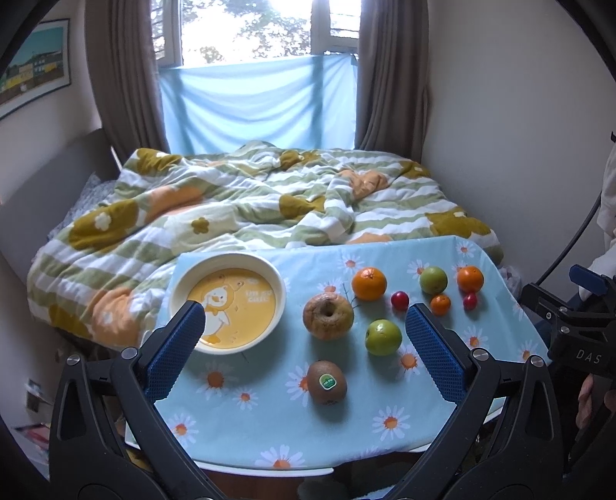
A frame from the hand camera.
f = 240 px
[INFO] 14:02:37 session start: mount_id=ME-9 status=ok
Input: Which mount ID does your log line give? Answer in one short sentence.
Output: The mount ID is ME-9.
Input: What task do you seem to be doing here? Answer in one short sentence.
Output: I seem to be picking up fruit from a table, perhaps to put it in the bowl.
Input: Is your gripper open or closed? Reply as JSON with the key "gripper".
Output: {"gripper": "open"}
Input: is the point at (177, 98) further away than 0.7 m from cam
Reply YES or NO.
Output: YES.
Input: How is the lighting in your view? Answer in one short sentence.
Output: Daylight comes from a bright, overexposed window at the back, while the room itself is dimmer.
